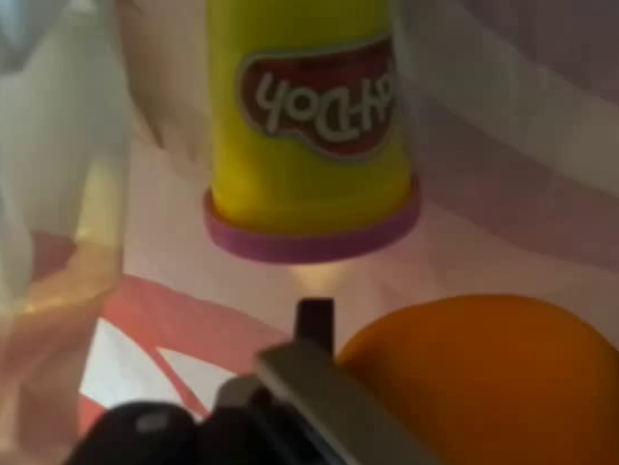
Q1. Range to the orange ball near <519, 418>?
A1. 13.6cm

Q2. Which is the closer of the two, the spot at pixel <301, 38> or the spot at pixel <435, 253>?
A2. the spot at pixel <301, 38>

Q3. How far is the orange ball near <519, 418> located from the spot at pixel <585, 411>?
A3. 1.2cm

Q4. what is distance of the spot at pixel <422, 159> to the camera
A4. 21.0cm

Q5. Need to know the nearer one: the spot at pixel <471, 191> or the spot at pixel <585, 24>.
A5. the spot at pixel <585, 24>

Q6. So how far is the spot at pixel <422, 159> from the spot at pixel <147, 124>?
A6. 7.6cm

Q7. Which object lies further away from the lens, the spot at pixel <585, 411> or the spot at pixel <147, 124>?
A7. the spot at pixel <147, 124>

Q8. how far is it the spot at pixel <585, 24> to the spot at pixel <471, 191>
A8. 5.2cm

